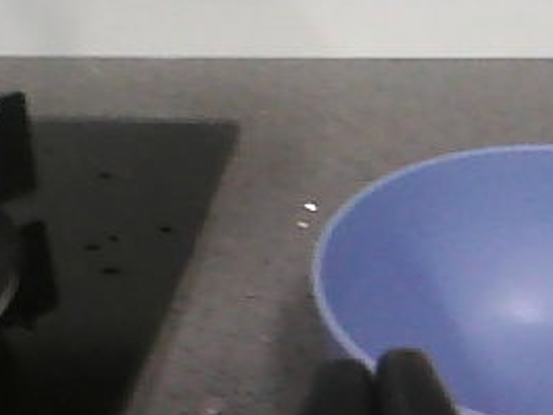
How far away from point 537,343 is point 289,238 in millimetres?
134

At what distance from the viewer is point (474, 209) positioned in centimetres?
37.3

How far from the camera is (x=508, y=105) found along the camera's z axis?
0.56 m

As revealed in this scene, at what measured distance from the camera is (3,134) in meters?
0.45

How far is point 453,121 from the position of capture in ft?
1.79

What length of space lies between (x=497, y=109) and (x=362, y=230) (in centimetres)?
24.1

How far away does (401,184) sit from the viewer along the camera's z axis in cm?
35.4

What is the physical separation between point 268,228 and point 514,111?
0.555ft

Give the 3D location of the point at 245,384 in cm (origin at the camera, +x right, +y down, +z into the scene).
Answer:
(-1.1, 6.4, 37.7)

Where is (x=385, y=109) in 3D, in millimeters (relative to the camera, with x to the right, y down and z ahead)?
(60, -55, 564)

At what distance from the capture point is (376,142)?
532mm

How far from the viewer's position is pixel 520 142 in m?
0.52

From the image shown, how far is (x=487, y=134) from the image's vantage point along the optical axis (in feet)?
1.74

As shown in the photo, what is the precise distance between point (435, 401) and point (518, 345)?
281 mm

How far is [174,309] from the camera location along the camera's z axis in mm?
419

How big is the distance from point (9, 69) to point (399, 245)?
36.5 centimetres

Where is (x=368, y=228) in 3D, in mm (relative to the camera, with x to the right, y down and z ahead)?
(31, 7, 345)

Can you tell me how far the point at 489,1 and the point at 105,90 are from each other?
237 mm
